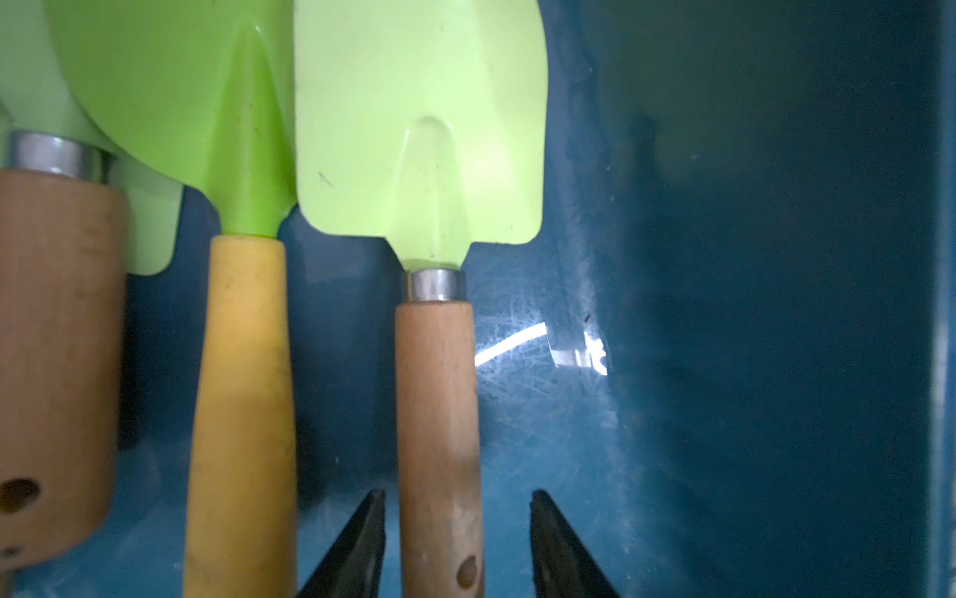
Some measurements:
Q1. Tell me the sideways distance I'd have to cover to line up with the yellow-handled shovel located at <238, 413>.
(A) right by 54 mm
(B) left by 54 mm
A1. B

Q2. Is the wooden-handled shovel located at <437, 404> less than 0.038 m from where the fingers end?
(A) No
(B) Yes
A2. B

